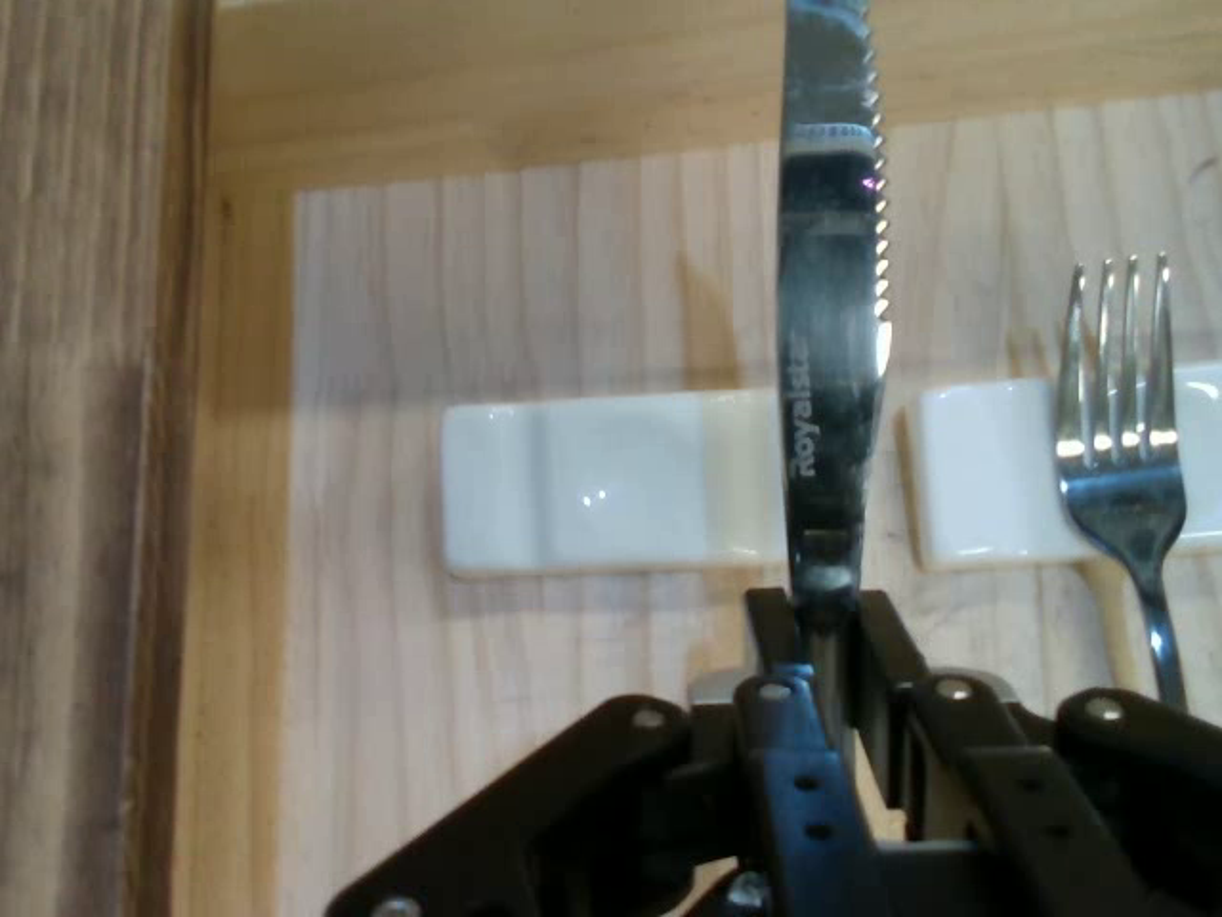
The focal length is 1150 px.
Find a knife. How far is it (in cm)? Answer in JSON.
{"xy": [833, 310], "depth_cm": 16.3}
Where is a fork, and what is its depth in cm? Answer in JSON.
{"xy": [1117, 440], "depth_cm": 26.4}
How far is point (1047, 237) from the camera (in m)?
0.298
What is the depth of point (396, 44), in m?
0.283
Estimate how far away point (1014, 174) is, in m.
0.303
